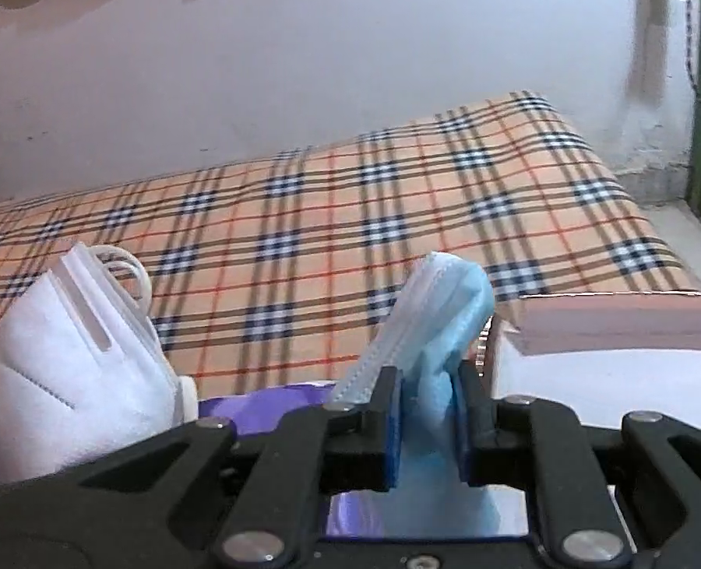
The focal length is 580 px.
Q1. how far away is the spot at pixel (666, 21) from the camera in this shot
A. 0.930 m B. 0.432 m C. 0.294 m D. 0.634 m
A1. A. 0.930 m

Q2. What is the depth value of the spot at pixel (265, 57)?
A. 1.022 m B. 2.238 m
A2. A. 1.022 m

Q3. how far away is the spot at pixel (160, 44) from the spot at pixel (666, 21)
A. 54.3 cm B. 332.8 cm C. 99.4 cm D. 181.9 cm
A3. C. 99.4 cm

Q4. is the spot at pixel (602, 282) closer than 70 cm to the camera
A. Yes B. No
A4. A. Yes

